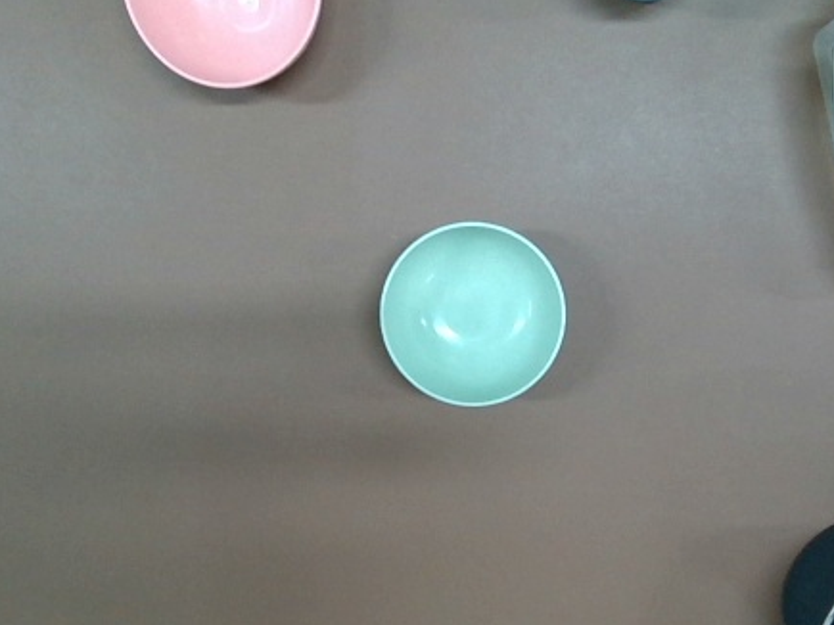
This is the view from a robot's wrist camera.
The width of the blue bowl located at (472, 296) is 141 millimetres.
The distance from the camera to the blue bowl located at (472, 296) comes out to 583 millimetres.
